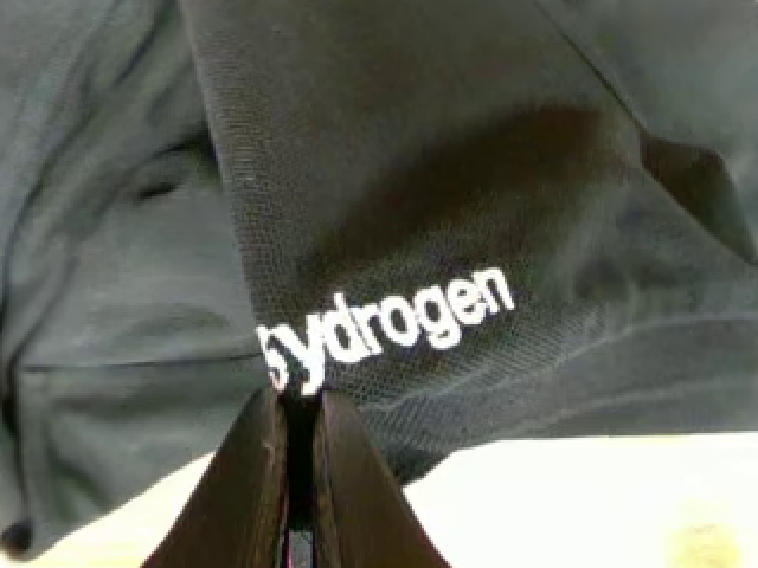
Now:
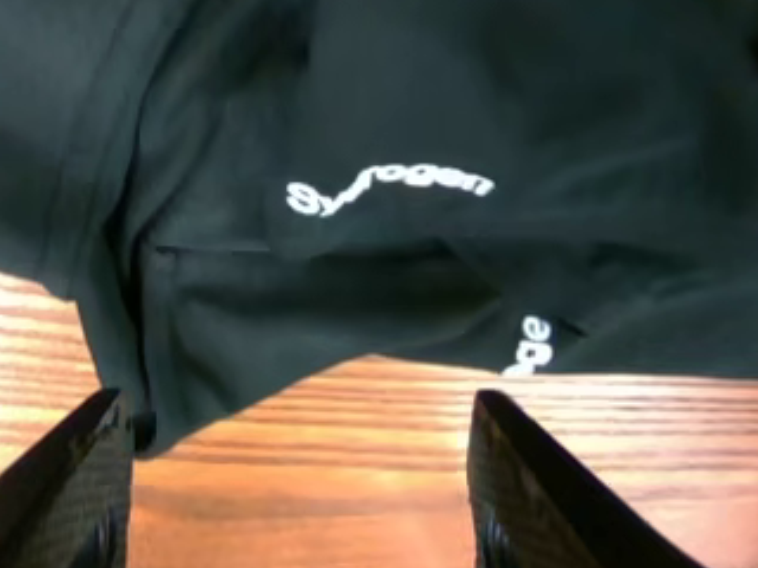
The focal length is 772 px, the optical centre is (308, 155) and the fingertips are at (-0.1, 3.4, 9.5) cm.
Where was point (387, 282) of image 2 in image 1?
[232, 381]
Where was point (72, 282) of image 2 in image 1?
out of view
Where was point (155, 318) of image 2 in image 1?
[30, 430]
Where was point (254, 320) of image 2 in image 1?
[120, 424]
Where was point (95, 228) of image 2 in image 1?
out of view
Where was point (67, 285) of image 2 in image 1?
out of view
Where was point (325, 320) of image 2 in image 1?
[184, 419]
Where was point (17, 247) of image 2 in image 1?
out of view
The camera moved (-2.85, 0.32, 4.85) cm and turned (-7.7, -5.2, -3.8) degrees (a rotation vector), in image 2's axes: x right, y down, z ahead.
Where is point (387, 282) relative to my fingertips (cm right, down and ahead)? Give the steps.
Same point in image 1: (232, 381)
Lens distortion: small
Corrected for the turn = (232, 381) rotated by (7.7, 5.2, 3.8) degrees = (293, 268)
Parallax in x = 293 - 387 = -94 px
Pixels from centre = 293 - 308 = -15 px
Depth = (focal length * move right - pixels from centre * move ahead) / parallax = (772 * (-2.85) - (-15) * 4.85) / (-94) = (-2200.2 - (-72.75)) / (-94) = -2127.45 / (-94) = 22.6 cm
Right of the camera = (x - centre x) * depth / focal length = (387 - 308) * 22.6 / 772 = 2.3 cm
Down from the camera = (y - centre y) * depth / focal length = (282 - 155) * 22.6 / 772 = 3.7 cm
Offset = (right, down, depth) - fingertips = (2.3, 3.7, 22.6) - (-0.1, 3.4, 9.5) = (2.4, 0.3, 13.1) cm
If I closed now, would that point be between the fingertips? no
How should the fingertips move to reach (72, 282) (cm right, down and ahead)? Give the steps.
Same point in image 1: out of view, so can't triangulate
Depth by eye: about 21.1 cm
Right of the camera = (x - centre x) * depth / focal length = (72 - 308) * 21.1 / 772 = -6.5 cm
Down from the camera = (y - centre y) * depth / focal length = (282 - 155) * 21.1 / 772 = 3.5 cm
Offset = (right, down, depth) - fingertips = (-6.5, 3.5, 21.1) - (-0.1, 3.4, 9.5) = (-6.4, 0.1, 11.6) cm
If I closed now, would that point be between the fingertips? no
